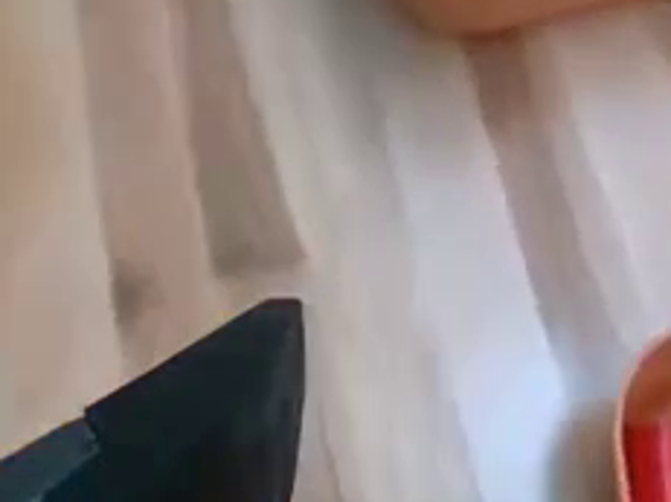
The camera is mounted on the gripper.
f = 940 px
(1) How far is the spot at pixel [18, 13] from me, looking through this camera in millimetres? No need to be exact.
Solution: Approximately 465mm.
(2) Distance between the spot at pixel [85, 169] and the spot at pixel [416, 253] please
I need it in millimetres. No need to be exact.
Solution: Approximately 154mm.
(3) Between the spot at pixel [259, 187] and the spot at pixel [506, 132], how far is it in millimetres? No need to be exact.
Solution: Approximately 114mm.
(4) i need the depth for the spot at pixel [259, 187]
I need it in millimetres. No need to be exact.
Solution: Approximately 426mm.
